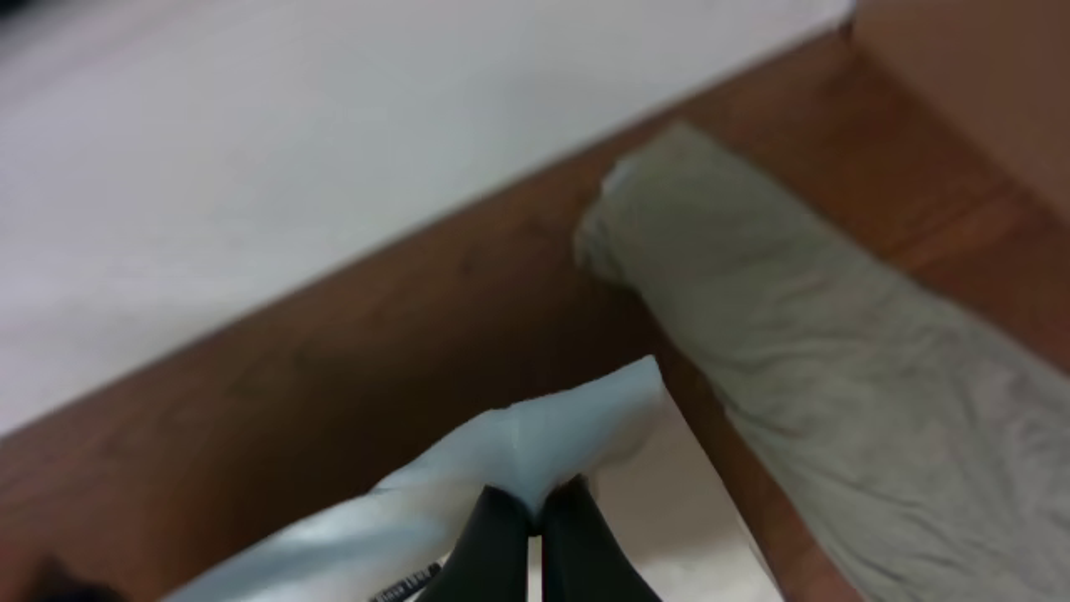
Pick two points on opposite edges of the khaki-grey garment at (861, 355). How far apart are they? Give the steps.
Physical size ≈ 22.5 cm
Edge pixels: (778, 480), (912, 282)
Size in the image = √((912 - 778)² + (480 - 282)²) = 239 px
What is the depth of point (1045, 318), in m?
0.466
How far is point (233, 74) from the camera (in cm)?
48.2
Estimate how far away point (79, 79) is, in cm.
44.4
